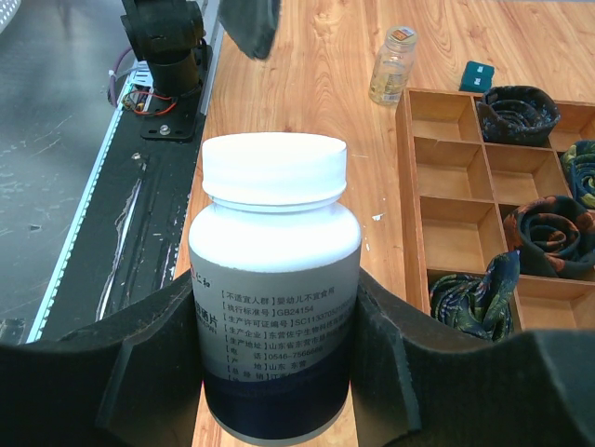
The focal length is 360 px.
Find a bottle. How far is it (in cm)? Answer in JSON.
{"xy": [275, 246], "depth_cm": 8.6}
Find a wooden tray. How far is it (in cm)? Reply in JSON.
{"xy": [461, 182], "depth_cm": 45.1}
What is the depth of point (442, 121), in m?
0.50
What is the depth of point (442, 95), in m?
0.47
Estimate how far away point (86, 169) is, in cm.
45.1
